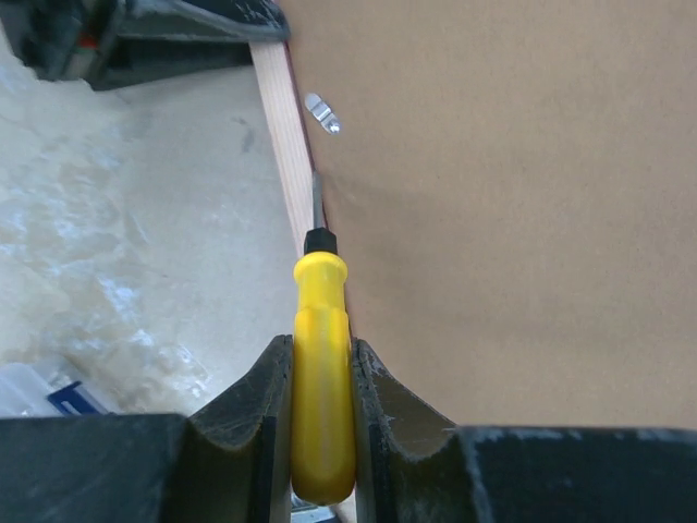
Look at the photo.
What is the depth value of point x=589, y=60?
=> Approximately 0.22 meters.
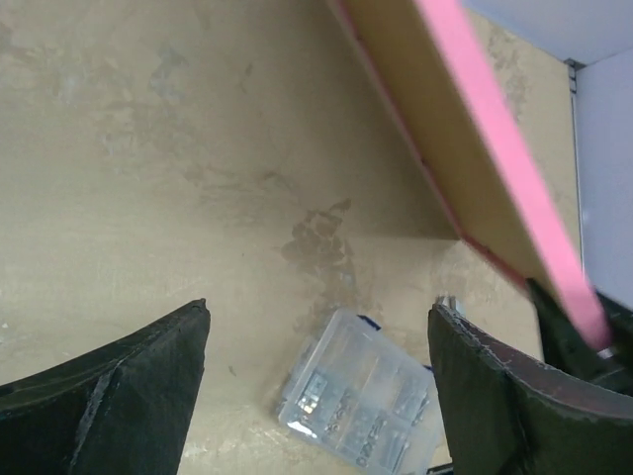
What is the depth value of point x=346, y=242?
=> Approximately 0.52 meters.
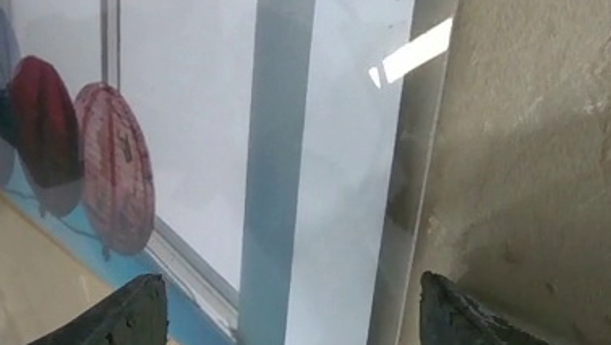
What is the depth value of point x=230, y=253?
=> Approximately 0.20 meters.
